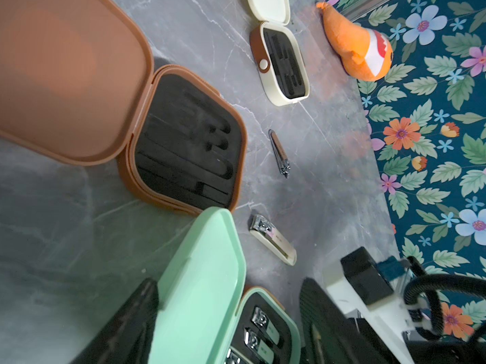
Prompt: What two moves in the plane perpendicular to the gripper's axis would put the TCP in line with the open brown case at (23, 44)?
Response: left: 10.7cm; up: 8.5cm

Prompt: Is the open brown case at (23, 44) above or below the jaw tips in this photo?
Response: above

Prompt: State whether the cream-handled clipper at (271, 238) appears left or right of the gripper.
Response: right

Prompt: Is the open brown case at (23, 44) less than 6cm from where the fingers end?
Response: no

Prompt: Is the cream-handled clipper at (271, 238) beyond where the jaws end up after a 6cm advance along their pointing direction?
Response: yes

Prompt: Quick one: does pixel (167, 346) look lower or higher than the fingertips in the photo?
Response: lower

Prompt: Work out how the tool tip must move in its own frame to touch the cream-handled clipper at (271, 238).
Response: right: 3.9cm; down: 8.8cm; forward: 11.7cm

